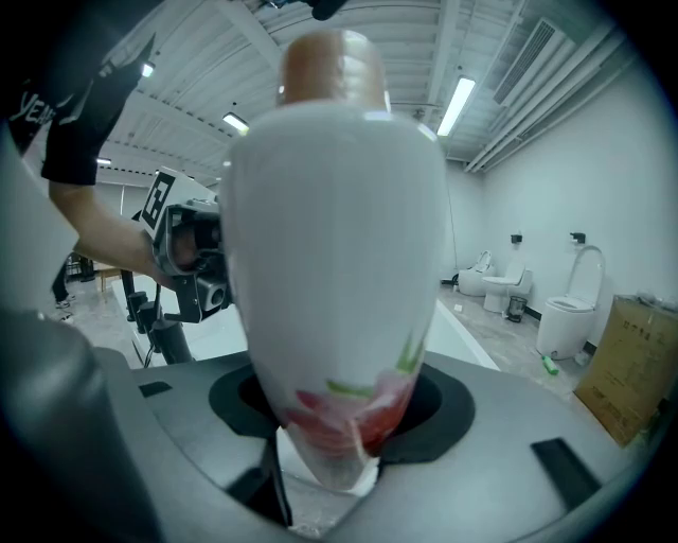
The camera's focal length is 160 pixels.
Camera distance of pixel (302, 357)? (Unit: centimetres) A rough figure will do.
10 centimetres
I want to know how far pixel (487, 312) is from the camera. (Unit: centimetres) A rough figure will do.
180 centimetres
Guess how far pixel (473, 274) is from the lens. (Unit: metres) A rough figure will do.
2.47 metres
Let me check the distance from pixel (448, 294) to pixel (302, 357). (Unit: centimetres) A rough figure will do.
331 centimetres
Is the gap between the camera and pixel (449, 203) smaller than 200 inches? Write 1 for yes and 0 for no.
1
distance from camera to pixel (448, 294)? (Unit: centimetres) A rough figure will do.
267 centimetres
